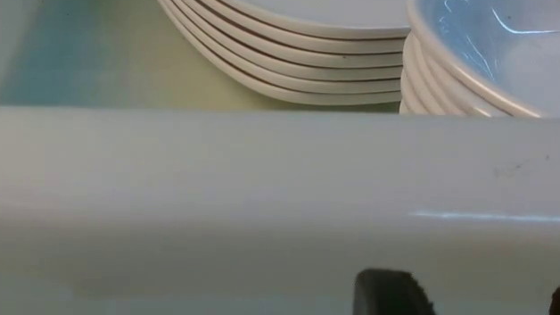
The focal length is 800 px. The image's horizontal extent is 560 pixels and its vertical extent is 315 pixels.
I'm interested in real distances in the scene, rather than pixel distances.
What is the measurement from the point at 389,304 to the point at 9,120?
0.070 meters

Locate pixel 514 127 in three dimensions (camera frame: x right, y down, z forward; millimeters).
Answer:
(39, -5, 139)

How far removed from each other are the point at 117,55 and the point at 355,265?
1.054 ft

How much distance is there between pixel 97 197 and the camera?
12.4cm

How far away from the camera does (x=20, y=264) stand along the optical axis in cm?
12.8

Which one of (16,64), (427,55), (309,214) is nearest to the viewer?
(309,214)

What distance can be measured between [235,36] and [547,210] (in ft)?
0.781

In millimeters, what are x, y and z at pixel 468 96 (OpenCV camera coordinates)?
(49, -16, 217)

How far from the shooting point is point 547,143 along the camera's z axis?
136mm

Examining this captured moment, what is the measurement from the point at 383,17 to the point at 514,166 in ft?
0.825

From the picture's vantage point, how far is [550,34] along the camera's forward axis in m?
0.292

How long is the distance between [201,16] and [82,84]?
82 millimetres

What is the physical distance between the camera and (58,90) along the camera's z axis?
39.7cm

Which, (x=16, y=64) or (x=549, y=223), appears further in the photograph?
(x=16, y=64)

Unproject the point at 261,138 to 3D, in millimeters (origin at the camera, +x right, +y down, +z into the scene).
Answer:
(-3, -3, 135)

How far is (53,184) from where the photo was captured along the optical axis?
0.124 m

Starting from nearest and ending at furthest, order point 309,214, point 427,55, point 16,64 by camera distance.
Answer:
1. point 309,214
2. point 427,55
3. point 16,64

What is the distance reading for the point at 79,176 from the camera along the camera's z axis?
12.7 cm

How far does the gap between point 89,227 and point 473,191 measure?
0.059 m

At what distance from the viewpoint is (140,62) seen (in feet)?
1.375

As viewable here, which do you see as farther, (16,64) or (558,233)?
(16,64)

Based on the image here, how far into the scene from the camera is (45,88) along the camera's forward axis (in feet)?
1.308

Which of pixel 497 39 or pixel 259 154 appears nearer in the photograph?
pixel 259 154
